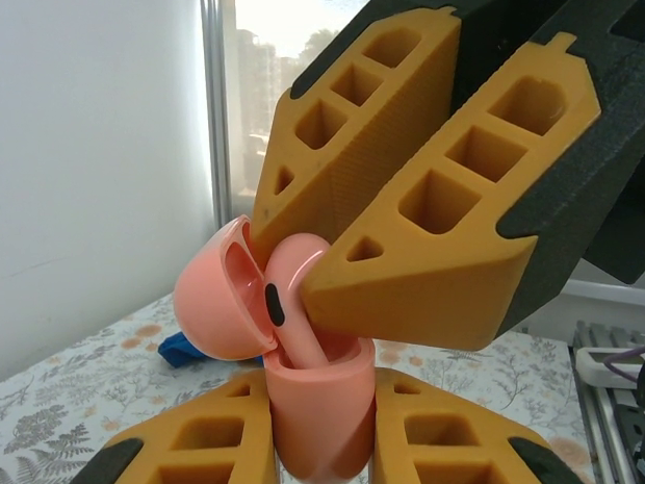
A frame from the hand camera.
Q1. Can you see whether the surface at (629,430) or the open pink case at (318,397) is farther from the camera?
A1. surface at (629,430)

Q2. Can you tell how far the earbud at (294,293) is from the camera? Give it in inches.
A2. 3

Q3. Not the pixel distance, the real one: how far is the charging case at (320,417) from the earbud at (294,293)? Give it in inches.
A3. 1

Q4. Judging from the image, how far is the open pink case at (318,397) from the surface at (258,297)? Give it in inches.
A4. 1

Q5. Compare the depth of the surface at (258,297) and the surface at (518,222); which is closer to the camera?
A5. surface at (518,222)

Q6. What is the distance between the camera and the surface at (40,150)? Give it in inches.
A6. 23

